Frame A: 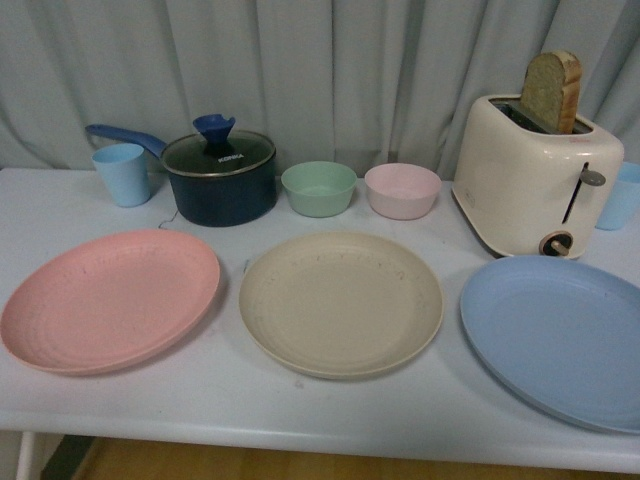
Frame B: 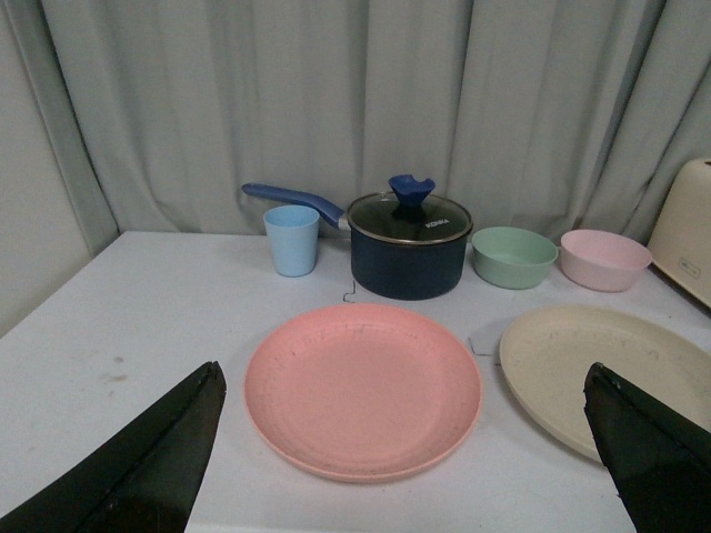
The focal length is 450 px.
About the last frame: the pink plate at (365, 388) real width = 218 mm
